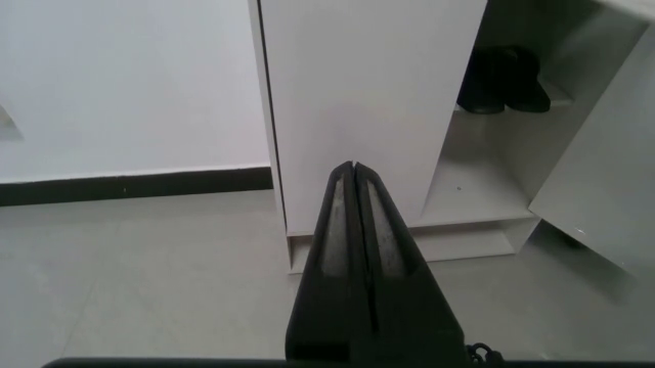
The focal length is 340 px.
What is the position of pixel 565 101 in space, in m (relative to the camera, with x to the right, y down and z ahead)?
(0.383, -0.139, 0.533)

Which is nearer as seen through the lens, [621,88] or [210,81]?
[621,88]

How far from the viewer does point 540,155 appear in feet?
2.002

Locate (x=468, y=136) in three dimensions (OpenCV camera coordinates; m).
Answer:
(0.332, -0.121, 0.782)

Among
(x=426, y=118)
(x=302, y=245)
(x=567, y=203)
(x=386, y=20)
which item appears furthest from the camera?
(x=302, y=245)

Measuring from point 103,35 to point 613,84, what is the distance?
784 millimetres

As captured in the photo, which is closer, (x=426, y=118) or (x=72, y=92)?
(x=426, y=118)

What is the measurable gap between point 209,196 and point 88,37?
1.303 ft

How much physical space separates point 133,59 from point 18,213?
20.46 inches

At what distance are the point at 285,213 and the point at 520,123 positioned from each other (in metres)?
0.500

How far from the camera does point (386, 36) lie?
35.4 cm

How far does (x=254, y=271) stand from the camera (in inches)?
27.22

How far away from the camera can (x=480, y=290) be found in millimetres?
672

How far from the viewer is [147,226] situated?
76.5 centimetres

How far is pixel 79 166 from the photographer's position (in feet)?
2.473

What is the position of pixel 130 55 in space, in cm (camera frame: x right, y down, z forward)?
(-35.1, -23.9, 60.0)

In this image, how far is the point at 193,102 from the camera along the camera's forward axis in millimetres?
675

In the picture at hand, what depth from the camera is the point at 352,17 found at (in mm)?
335

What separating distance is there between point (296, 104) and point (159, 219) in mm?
550

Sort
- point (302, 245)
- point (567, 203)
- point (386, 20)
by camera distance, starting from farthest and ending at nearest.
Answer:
point (302, 245)
point (567, 203)
point (386, 20)

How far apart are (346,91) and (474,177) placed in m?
0.425

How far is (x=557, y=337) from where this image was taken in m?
0.610

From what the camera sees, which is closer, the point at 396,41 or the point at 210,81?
the point at 396,41
